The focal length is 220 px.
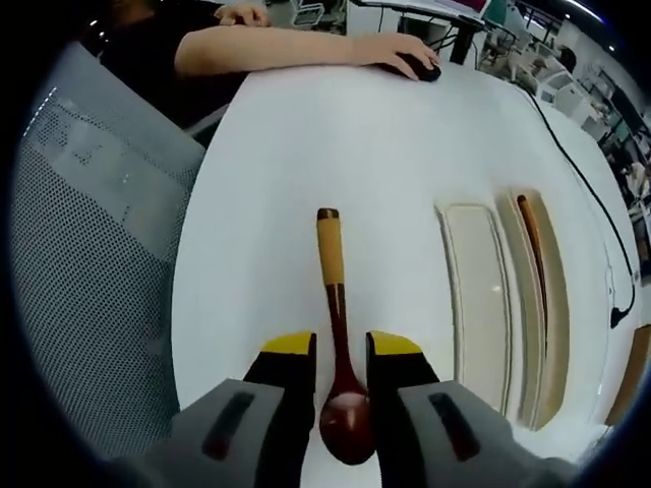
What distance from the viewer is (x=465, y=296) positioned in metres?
0.133

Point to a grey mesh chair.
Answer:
[92, 254]

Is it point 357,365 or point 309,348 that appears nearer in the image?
point 309,348

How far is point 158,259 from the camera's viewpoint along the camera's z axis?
0.508 ft

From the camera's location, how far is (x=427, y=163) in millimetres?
176

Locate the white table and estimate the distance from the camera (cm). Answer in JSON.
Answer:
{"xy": [305, 132], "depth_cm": 19.3}

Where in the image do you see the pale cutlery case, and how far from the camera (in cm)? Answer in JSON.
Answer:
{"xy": [476, 295], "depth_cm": 13.3}

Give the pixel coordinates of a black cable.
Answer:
(566, 156)

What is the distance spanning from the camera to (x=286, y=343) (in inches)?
3.53

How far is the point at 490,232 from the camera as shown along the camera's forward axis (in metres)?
0.150

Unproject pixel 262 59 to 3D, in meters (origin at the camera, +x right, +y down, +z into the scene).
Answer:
(-0.114, -0.271, 0.230)

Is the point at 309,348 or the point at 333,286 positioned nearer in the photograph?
the point at 309,348

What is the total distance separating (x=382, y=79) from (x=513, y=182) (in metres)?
0.214

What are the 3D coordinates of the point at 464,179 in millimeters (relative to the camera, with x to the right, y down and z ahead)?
(118, -53, 170)

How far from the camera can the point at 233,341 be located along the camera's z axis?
126 mm

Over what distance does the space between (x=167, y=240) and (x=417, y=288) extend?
0.230m

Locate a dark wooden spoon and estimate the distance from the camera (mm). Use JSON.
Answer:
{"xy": [337, 305], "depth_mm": 132}

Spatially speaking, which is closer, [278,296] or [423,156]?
[278,296]

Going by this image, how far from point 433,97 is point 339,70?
141 mm

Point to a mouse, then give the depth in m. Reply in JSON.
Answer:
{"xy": [415, 64], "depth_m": 0.216}

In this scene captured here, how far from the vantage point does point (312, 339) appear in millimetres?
94

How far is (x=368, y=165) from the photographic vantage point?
0.175 meters

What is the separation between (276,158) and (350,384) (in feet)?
0.621
